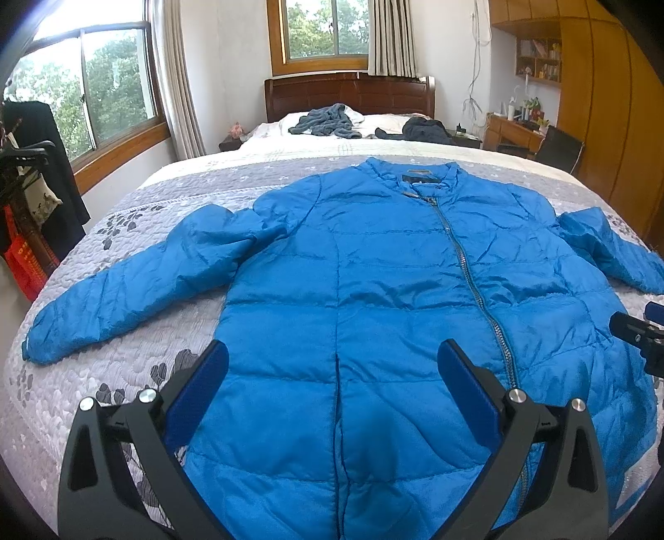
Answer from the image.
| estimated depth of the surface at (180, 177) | 21 inches |
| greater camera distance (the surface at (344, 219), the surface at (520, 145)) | the surface at (520, 145) |
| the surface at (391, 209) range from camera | 13 inches |
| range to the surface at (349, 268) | 10 inches |
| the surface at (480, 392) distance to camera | 3 inches |
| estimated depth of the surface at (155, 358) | 7 inches |
